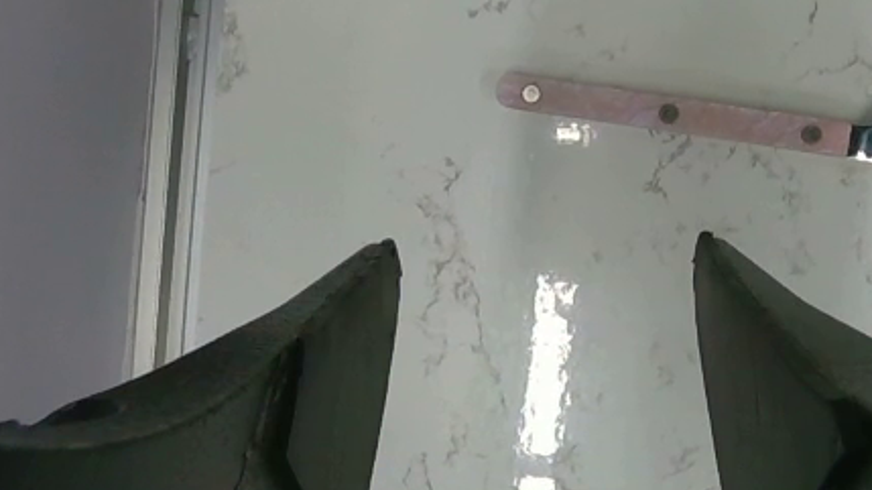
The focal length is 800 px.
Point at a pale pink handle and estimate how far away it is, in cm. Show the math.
Pixel: (566, 98)
Endpoints: (497, 88), (848, 140)
Apparent span = √((848 - 497)² + (140 - 88)²) = 355 px
Real span ≈ 11.6 cm
Distance = focal length · real span / apparent span = 800 · 11.6 / 355 = 26.1 cm
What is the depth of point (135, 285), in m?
0.345
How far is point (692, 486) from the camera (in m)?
0.274
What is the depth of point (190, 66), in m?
0.338
